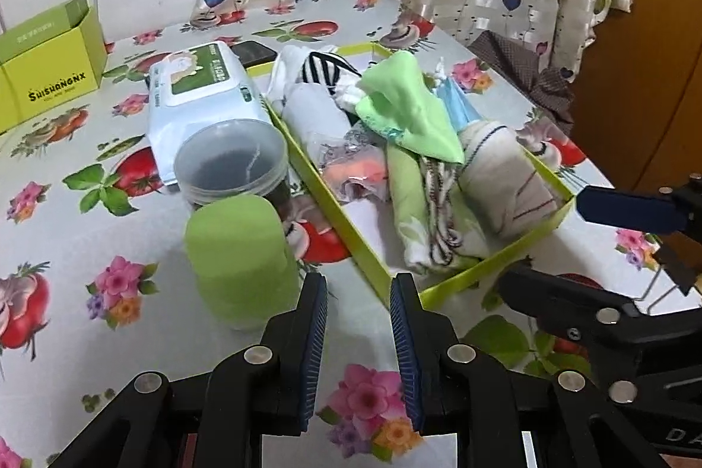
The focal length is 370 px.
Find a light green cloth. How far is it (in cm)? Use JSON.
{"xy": [398, 108], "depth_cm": 23.6}
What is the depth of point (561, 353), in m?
0.179
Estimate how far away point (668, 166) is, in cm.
69.0
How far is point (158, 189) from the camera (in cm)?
26.5
